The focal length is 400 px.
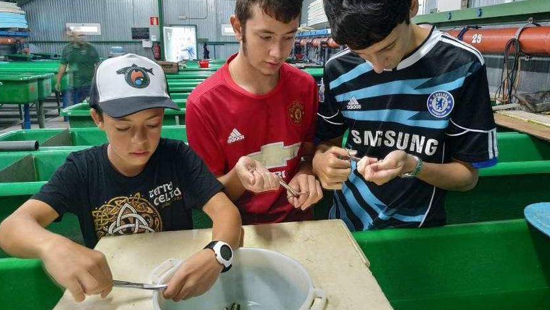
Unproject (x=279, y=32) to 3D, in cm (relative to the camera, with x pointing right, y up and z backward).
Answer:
(1, 35, -115)

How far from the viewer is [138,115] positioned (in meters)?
1.00

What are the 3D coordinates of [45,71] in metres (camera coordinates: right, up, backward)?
(-3.58, 1.30, -6.27)

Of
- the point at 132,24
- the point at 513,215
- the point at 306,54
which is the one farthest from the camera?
the point at 132,24

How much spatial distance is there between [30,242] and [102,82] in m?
0.43

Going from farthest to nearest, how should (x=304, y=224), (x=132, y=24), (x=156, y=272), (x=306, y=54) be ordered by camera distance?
(x=132, y=24) → (x=306, y=54) → (x=304, y=224) → (x=156, y=272)

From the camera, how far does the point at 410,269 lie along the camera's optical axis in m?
1.08

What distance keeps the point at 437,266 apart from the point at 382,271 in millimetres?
157

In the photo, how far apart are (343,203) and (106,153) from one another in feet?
2.44

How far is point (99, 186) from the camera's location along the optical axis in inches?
42.4

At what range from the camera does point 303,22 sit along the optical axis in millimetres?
11728

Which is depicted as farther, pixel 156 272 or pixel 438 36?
pixel 438 36

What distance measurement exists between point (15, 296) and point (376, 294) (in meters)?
0.82

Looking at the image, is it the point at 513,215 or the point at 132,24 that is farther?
the point at 132,24

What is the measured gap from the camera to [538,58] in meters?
2.90

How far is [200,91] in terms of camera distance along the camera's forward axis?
1224 mm

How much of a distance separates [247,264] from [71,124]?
255 centimetres

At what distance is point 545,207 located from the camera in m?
1.09

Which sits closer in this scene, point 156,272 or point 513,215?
point 156,272

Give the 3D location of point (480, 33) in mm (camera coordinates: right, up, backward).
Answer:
(1651, 974, -3178)

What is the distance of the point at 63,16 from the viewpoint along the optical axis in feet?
41.5

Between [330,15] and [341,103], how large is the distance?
1.06 feet

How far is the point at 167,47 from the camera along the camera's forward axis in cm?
1306
